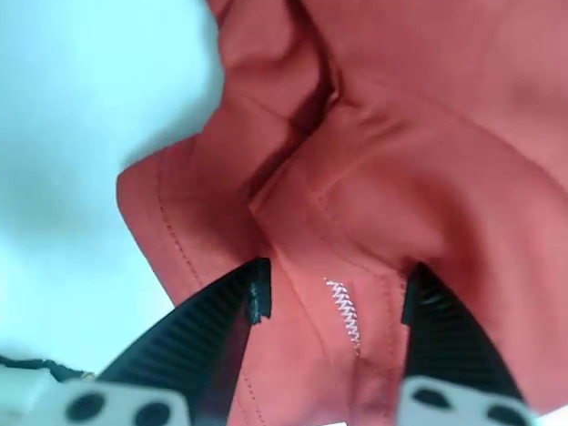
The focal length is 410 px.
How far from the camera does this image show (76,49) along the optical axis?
0.111 metres

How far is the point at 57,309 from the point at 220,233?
0.214 ft

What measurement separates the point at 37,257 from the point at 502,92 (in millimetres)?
156

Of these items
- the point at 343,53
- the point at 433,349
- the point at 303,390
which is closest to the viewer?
the point at 433,349

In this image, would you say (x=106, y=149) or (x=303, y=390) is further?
(x=303, y=390)

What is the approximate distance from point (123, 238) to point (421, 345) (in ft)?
0.316

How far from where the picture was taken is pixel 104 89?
11.6 centimetres

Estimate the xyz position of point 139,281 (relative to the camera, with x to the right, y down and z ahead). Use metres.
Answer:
(-0.050, 0.024, 0.143)

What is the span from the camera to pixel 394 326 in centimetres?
14.3

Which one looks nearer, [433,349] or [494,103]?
[433,349]

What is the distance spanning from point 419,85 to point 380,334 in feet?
0.276

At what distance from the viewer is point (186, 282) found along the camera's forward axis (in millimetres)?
144

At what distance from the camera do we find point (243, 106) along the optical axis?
0.401ft

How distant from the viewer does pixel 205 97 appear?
119 mm

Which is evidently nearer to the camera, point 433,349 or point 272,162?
point 433,349

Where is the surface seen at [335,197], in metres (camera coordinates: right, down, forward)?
(0.016, -0.005, 0.132)

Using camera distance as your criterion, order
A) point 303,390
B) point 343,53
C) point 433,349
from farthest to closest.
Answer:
point 303,390, point 343,53, point 433,349

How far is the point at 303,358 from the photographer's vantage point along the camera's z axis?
0.152m

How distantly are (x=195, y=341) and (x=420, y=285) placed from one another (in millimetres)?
64

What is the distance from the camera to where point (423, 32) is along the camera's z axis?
117 mm

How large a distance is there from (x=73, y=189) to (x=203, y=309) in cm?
5.9

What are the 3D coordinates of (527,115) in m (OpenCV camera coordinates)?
(0.073, -0.029, 0.125)

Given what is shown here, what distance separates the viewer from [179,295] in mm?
145
